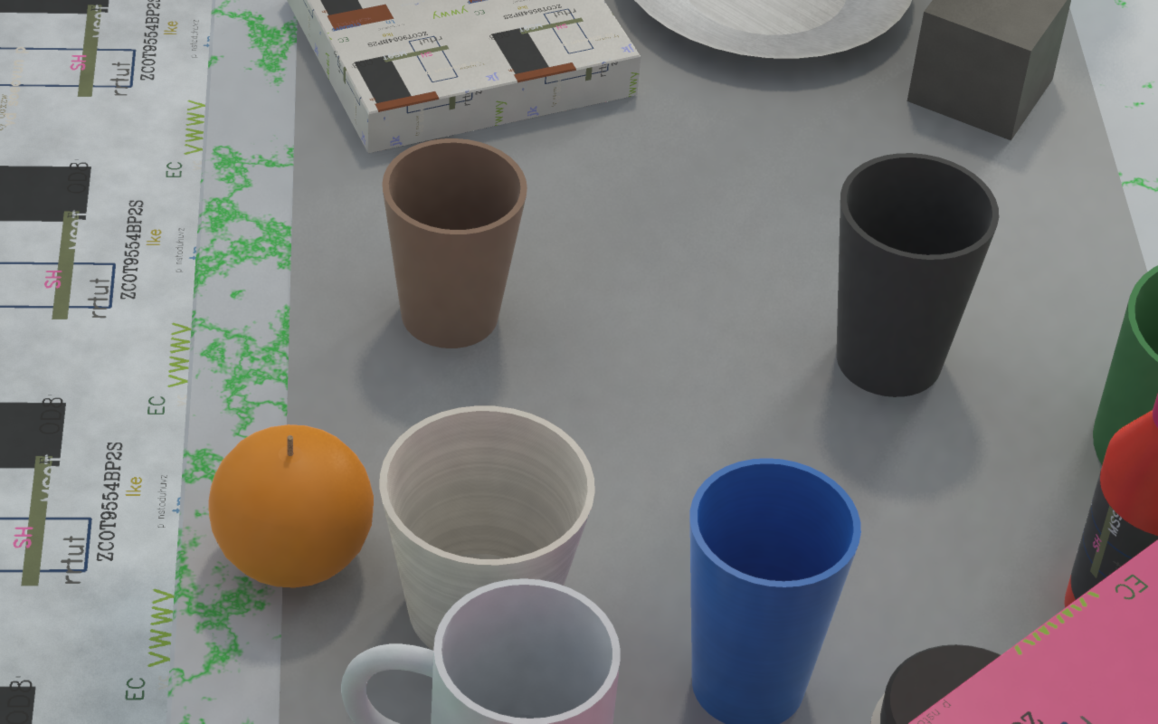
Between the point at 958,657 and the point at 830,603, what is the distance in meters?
0.061

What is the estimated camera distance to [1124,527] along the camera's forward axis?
113.7cm

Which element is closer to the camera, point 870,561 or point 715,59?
point 870,561

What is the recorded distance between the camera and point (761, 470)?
43.91 inches

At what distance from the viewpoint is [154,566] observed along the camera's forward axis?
2041 mm

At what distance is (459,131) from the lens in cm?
140.4

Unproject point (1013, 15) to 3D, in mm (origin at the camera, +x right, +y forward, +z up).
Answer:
(223, 1408, 177)

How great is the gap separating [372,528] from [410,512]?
5.5cm

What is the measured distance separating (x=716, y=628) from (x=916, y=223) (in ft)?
0.887

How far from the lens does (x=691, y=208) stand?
1.377 meters

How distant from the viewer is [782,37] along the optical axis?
1.468m

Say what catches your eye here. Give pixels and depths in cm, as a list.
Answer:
- block (987, 60): 140.5 cm

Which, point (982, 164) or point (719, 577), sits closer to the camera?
point (719, 577)

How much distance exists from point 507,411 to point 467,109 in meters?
0.282

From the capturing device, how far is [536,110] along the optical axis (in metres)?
1.415

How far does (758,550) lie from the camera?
3.752 ft

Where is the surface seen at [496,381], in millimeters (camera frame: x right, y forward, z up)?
(-39, 1283, -9)

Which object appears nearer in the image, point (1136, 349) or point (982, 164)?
point (1136, 349)
